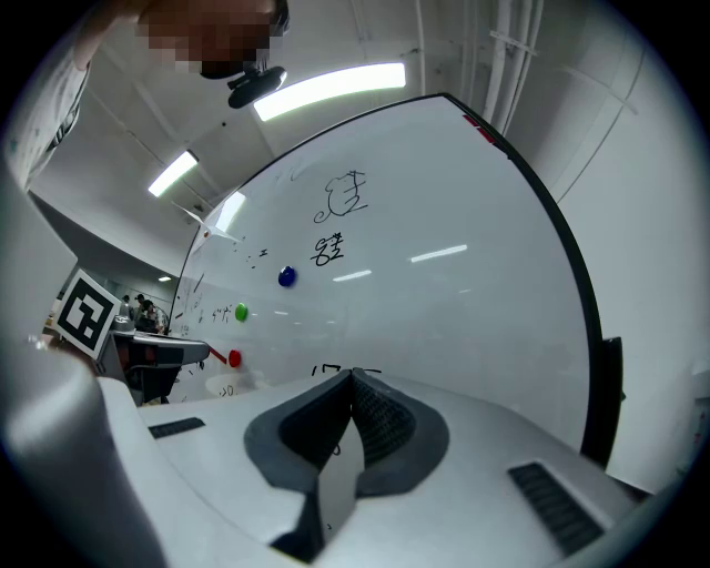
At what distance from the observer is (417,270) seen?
0.520 ft

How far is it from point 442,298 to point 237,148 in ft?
10.017

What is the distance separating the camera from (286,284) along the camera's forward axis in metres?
0.222

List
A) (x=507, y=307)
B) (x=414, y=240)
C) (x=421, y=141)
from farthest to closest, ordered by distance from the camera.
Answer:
(x=421, y=141) > (x=414, y=240) > (x=507, y=307)

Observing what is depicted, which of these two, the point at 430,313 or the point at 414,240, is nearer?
the point at 430,313

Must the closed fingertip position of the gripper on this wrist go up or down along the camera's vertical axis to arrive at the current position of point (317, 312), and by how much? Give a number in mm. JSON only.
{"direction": "up", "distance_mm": 21}

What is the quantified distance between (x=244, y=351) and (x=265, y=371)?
62 millimetres

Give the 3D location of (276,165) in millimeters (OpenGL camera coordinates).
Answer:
(-246, 371, -432)

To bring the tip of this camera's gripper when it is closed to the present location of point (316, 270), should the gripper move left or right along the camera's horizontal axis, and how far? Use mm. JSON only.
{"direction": "left", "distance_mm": 43}

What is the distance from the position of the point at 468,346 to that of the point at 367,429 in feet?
0.330

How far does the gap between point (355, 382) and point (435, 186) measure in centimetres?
22.4

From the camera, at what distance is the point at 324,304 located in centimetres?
19.0

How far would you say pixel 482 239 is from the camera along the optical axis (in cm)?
14.0

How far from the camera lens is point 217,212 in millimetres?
571

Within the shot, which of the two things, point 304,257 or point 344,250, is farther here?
point 304,257

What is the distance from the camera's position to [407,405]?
2.50 inches

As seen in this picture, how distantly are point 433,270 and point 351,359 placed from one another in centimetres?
11.9

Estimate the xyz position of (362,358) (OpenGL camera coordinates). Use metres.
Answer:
(0.007, -0.071, -0.152)

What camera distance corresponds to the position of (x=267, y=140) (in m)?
1.676

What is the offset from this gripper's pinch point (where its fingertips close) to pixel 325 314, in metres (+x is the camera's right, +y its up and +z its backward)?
(-0.027, 0.019, -0.079)

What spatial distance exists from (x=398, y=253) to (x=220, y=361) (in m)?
0.359

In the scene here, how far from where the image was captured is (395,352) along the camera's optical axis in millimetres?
143

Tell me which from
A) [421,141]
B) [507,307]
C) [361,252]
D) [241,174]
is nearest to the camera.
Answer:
[507,307]

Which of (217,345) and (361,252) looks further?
(217,345)

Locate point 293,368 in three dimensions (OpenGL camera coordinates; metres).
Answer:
(-0.073, -0.100, -0.180)

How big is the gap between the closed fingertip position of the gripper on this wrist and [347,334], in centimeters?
6.0

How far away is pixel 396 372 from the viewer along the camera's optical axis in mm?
136
